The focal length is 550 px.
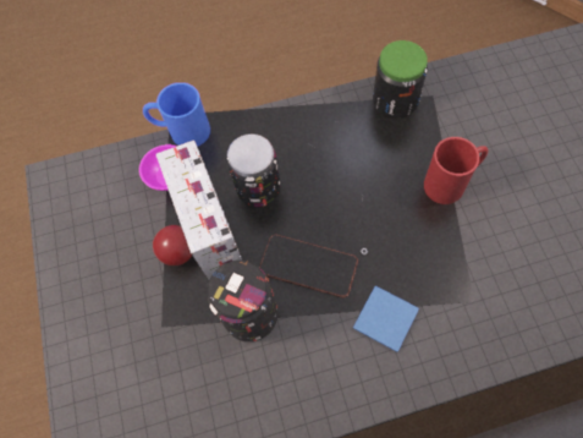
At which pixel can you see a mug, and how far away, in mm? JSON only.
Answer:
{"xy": [179, 105], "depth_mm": 1026}

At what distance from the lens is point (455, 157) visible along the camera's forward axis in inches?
36.95

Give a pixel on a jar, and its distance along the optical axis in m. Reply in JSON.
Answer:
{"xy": [400, 78], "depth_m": 0.934}

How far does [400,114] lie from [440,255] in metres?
0.281

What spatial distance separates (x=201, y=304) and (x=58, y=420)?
271mm

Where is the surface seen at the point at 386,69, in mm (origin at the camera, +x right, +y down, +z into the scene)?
(164, -257, 937)

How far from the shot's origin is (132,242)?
3.155 feet

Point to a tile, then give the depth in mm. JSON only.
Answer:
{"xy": [385, 318], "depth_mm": 872}

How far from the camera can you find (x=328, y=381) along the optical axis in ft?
2.774

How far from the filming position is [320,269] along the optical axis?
911mm

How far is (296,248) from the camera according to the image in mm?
929

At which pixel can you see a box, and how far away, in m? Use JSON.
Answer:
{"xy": [198, 208], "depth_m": 0.749}

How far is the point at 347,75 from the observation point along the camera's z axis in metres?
1.860

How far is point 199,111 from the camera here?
971mm

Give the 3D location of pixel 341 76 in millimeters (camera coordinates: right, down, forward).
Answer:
(171, -484, 1860)

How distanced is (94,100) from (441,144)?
135.9 cm

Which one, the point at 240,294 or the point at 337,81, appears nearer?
the point at 240,294

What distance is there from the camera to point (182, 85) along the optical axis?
976mm

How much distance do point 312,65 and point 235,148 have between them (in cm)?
109.4

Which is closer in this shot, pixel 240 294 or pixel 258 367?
pixel 240 294

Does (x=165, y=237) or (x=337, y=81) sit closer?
(x=165, y=237)
